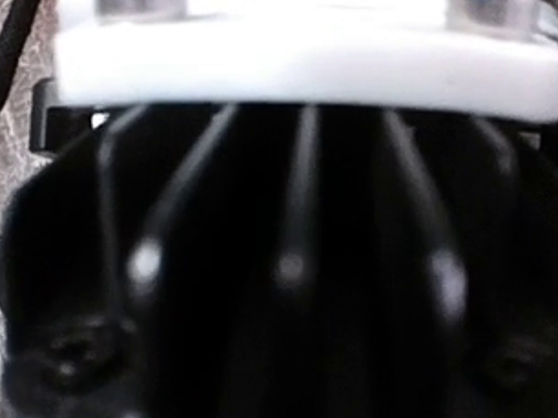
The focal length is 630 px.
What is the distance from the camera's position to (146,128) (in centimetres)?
3.9

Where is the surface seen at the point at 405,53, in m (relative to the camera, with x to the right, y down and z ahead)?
(0.008, -0.010, 0.039)

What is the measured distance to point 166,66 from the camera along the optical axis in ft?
0.13

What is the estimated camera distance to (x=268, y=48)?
4.0 cm

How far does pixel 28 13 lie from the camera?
207 millimetres

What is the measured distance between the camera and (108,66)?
40mm

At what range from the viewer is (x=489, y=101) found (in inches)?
1.55

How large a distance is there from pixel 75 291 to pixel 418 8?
0.102 feet

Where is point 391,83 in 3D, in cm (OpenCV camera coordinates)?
(0.7, -0.8, 4.0)

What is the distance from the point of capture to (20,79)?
196 millimetres

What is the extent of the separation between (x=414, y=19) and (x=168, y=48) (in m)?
0.02

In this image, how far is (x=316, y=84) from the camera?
0.131 ft

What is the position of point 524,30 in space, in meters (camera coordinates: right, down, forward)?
(0.017, -0.013, 0.041)

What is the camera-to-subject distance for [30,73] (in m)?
0.20
